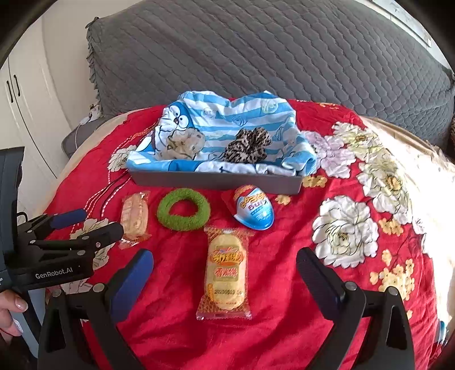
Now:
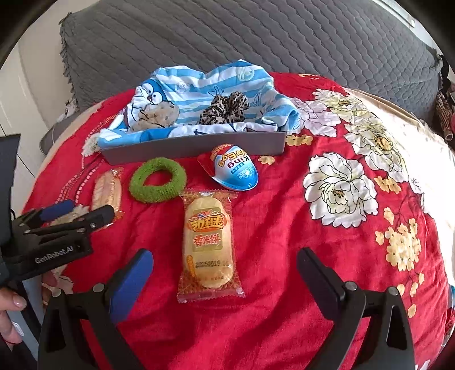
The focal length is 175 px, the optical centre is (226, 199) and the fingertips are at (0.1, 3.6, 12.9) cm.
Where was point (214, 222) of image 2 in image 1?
[233, 258]
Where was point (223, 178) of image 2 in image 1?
[243, 217]
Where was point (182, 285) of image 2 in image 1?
[201, 306]
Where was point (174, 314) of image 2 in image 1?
[191, 328]
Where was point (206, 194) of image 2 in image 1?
[227, 232]
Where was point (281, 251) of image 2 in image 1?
[286, 284]
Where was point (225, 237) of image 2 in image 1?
[241, 271]
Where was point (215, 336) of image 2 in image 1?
[223, 348]
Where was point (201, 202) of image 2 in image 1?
[223, 239]
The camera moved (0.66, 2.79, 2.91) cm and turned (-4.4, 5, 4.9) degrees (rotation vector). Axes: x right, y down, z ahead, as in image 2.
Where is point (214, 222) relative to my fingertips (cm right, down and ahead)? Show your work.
Match in image 1: (233, 258)
Lens distortion: too large to triangulate
Depth by eye ≈ 15.2 cm
Right of the camera = (x - centre x) · depth / focal length = (214 - 226) · 15.2 / 175 = -1.0 cm
Down from the camera = (y - centre y) · depth / focal length = (222 - 199) · 15.2 / 175 = 2.0 cm
From the fingertips = (right, down, depth) - fingertips = (-1.0, 2.0, 15.2) - (0.1, 3.6, 12.9) = (-1.1, -1.6, 2.3) cm
Would the fingertips close on that exact spot? no
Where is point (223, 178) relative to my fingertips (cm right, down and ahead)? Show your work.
Match in image 1: (243, 217)
Lens distortion: small
Corrected for the turn = (243, 217) rotated by (4.4, -5, -4.9) degrees = (229, 203)
Parallax in y = 203 - 178 = 25 px
Pixels from centre = 203 - 199 = 4 px
Depth = (focal length · move down - pixels from centre · move ahead) / parallax = (175 · 2.79 - 4 · 2.91) / 25 = (488.25 - 11.64) / 25 = 476.61 / 25 = 19.1 cm
Right of the camera = (x - centre x) · depth / focal length = (223 - 226) · 19.1 / 175 = -0.3 cm
Down from the camera = (y - centre y) · depth / focal length = (178 - 199) · 19.1 / 175 = -2.3 cm
From the fingertips = (right, down, depth) - fingertips = (-0.3, -2.3, 19.1) - (0.1, 3.6, 12.9) = (-0.4, -5.9, 6.2) cm
Would the fingertips close on that exact spot? no
